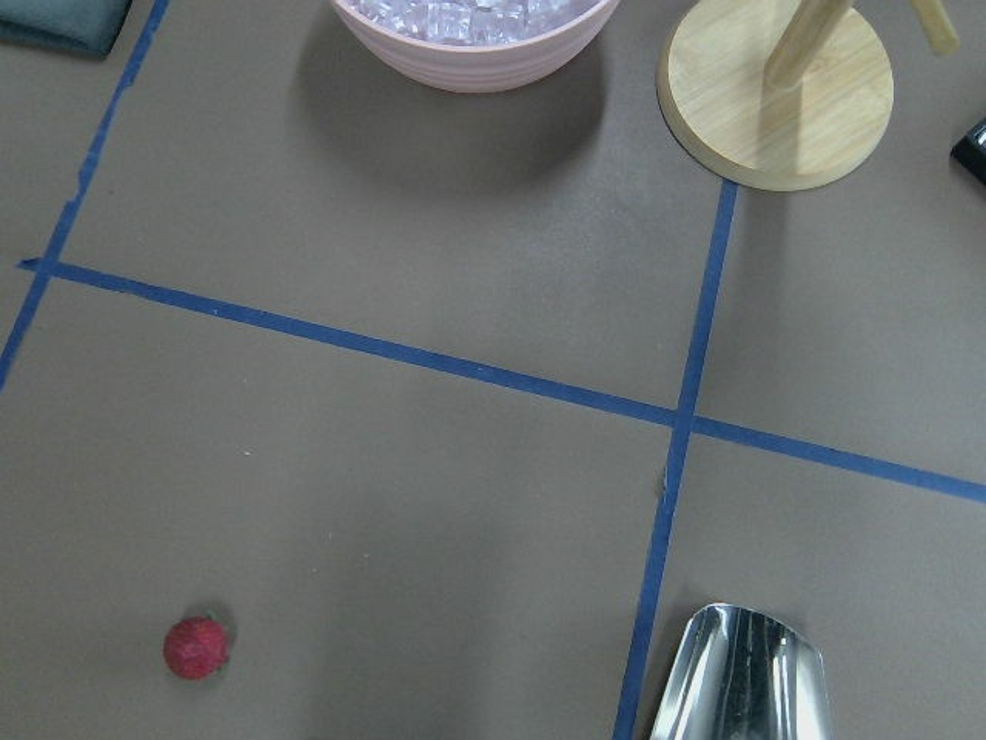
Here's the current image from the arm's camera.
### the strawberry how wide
I'd put it at 30 millimeters.

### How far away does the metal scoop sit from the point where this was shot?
It's about 371 millimeters away.

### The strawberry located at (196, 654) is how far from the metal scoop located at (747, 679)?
About 285 millimeters, straight-line.

